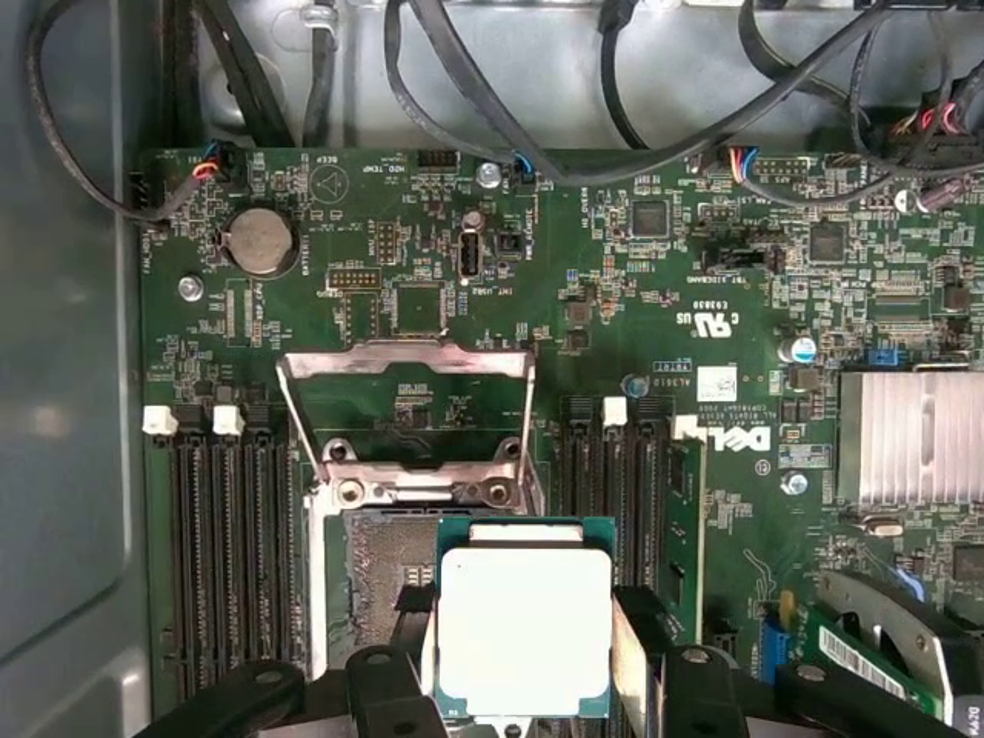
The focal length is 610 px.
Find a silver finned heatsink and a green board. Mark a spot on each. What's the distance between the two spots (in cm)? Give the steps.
Silver finned heatsink: at (910, 426), depth ~ 19.2 cm
Green board: at (592, 280), depth ~ 19.8 cm
Difference across the image ~ 11.1 cm
Depth difference = 19.8 - 19.2 = 0.6 cm
Distance = sqrt(difference across the image**2 + depth difference**2) = sqrt(11.1**2 + 0.6**2) = 11.1 cm
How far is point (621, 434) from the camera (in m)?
0.192
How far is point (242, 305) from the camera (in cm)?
19.6
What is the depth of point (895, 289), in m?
0.200
